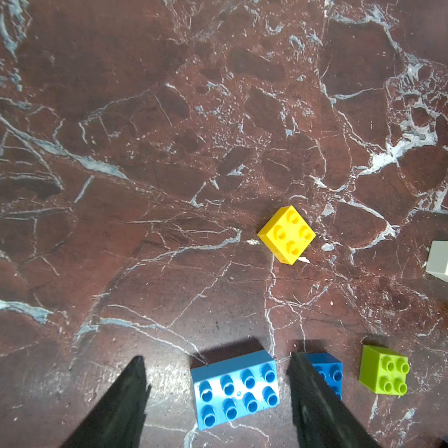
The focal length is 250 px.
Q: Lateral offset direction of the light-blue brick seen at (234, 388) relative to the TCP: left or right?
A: Right.
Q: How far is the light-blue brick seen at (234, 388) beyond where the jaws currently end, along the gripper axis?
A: 4.7 cm.
